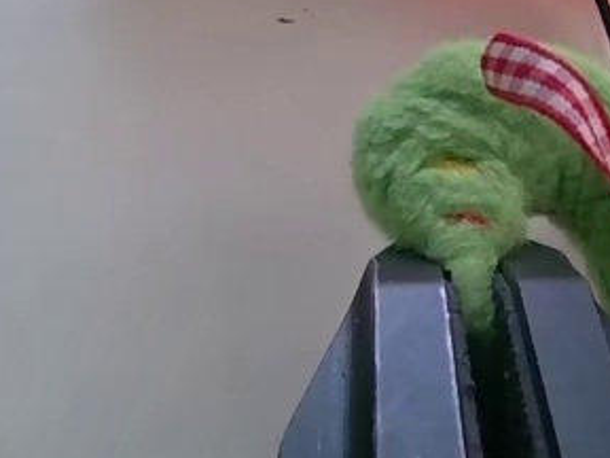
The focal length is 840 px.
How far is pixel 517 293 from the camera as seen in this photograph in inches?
3.04

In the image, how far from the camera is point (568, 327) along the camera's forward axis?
0.072 metres

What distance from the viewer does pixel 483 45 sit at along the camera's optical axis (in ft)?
0.311

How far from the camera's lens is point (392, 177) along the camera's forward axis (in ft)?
0.297

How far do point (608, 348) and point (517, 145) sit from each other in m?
0.030

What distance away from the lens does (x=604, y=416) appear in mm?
63

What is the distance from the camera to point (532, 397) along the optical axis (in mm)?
65

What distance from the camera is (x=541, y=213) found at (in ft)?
0.309

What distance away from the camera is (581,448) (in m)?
0.060

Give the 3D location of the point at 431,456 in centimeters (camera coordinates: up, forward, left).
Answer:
(-1.6, 6.0, -0.9)

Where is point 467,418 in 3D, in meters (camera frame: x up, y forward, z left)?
(-0.014, 0.063, -0.012)

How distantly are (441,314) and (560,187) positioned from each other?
30mm

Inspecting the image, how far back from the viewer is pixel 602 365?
67mm

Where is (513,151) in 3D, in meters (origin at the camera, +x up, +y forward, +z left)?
(0.009, 0.092, -0.023)
